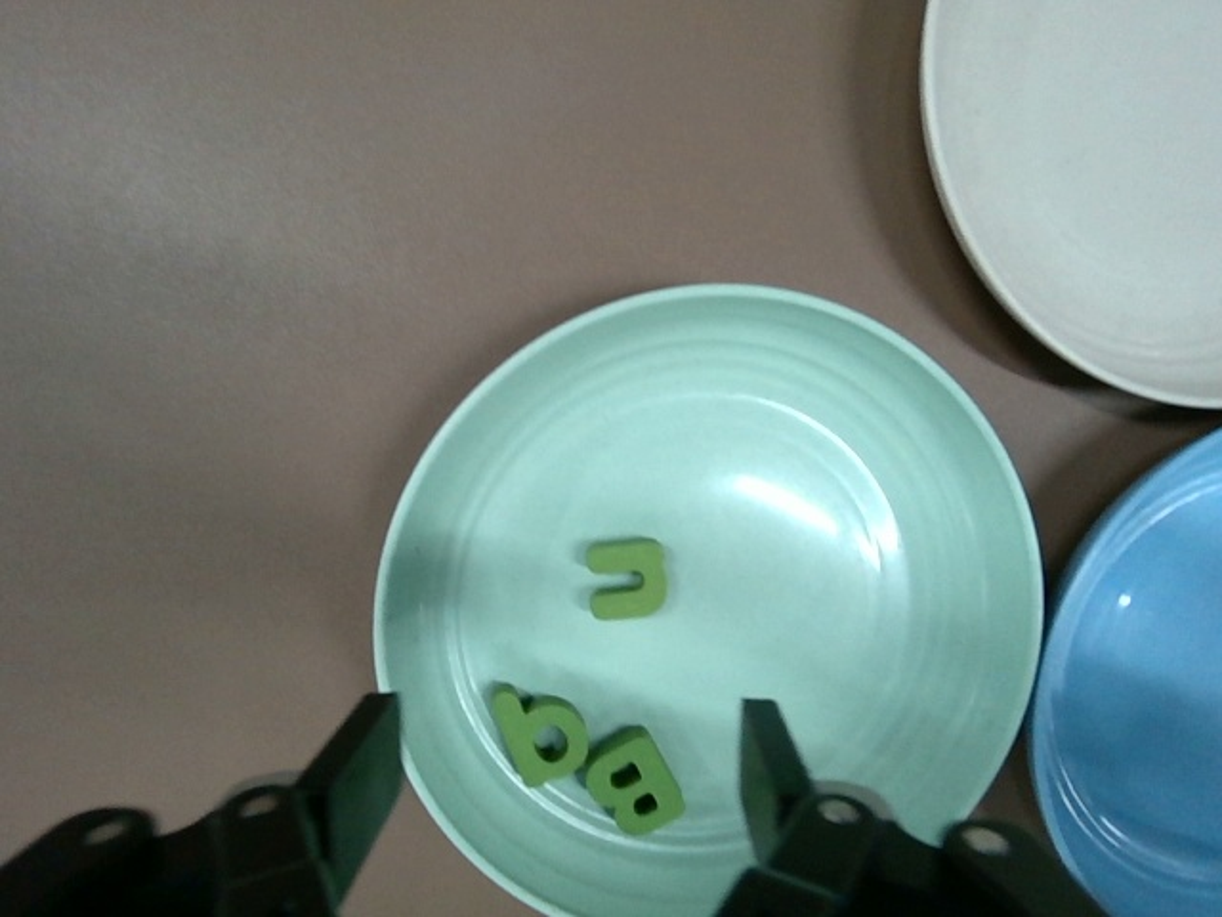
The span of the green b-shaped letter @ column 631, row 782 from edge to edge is 1 inch.
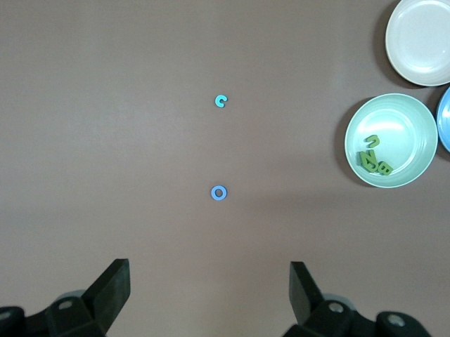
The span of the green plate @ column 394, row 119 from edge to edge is 8 inches.
